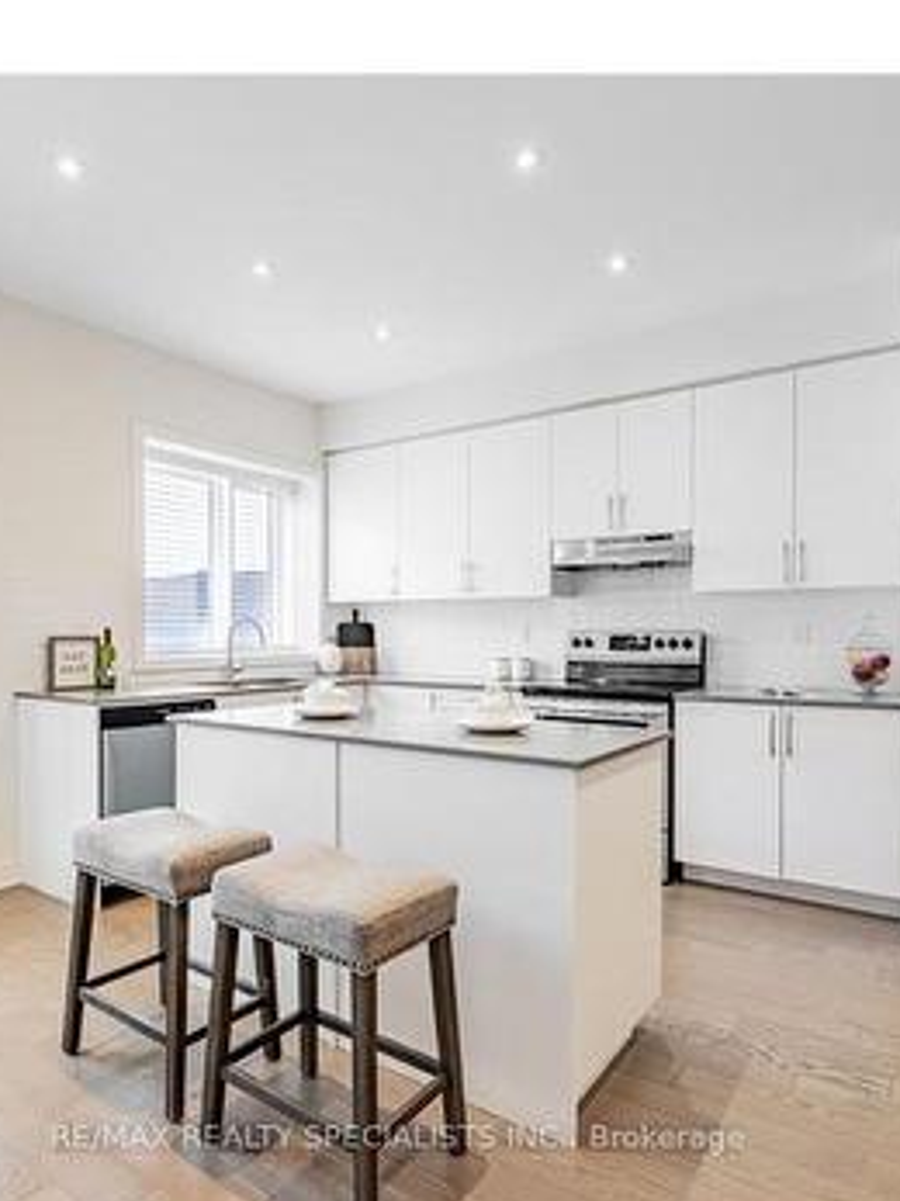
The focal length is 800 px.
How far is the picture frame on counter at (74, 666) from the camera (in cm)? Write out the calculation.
Edge pixels: (71, 635), (71, 691)
Physical size ≈ 28.2 cm
Apparent size = 691 - 635 = 56 px
Depth = focal length * physical size / apparent size = 800 * 28.2 / 56 = 402.9 cm
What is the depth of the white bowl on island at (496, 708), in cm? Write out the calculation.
Edge pixels: (458, 718), (534, 718)
Physical size ≈ 21.4 cm
Apparent size = 534 - 458 = 76 px
Depth = focal length * physical size / apparent size = 800 * 21.4 / 76 = 225.3 cm
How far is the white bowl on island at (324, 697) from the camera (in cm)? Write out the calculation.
Edge pixels: (293, 706), (362, 706)
Physical size ≈ 22.6 cm
Apparent size = 362 - 293 = 69 px
Depth = focal length * physical size / apparent size = 800 * 22.6 / 69 = 262.0 cm
